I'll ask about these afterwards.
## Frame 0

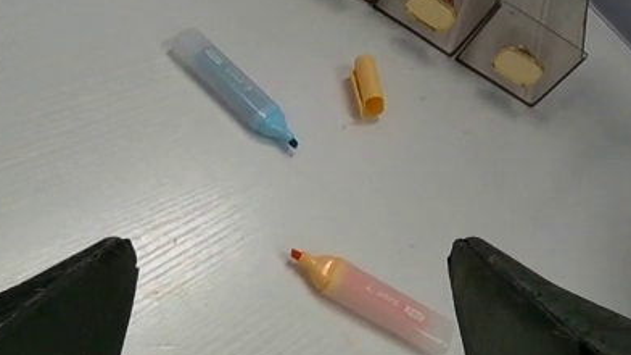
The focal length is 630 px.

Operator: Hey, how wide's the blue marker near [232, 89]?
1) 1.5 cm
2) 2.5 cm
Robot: 2) 2.5 cm
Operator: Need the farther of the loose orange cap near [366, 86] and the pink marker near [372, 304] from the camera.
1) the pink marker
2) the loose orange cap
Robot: 2) the loose orange cap
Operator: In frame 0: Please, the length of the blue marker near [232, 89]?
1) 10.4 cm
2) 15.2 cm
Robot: 1) 10.4 cm
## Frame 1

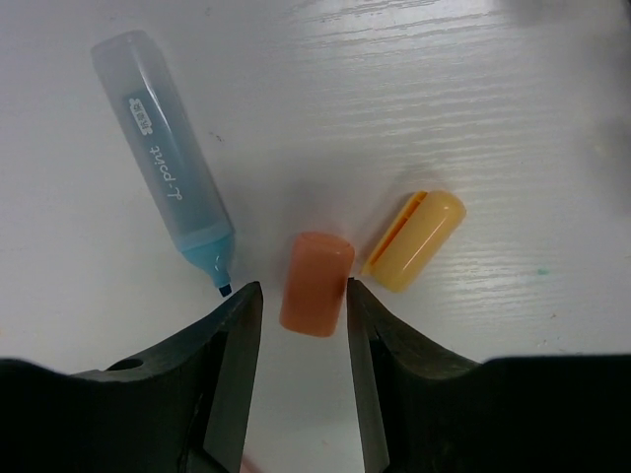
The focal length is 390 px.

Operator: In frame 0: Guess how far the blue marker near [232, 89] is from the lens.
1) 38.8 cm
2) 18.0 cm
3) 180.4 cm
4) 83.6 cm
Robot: 1) 38.8 cm
